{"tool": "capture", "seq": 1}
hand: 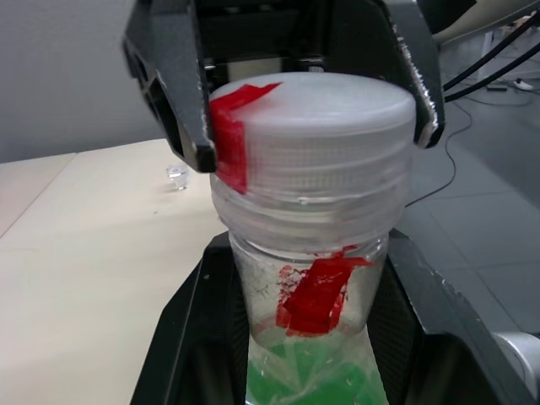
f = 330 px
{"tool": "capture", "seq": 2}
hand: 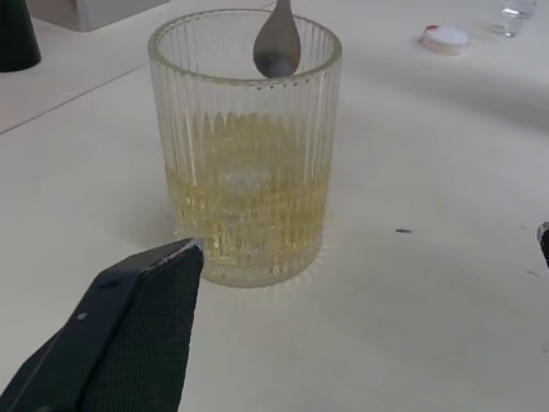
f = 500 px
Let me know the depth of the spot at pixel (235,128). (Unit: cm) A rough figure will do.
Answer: Around 17 cm.
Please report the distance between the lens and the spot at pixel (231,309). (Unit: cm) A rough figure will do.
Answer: Around 21 cm.
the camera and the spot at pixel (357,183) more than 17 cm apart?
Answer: Yes.
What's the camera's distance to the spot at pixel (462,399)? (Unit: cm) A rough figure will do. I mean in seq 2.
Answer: Around 17 cm.
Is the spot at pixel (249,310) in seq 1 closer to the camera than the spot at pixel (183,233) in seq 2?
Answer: Yes.
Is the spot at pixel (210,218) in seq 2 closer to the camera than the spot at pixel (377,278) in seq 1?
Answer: No.
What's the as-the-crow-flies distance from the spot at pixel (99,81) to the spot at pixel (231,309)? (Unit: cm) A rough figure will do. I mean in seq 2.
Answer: Around 22 cm.
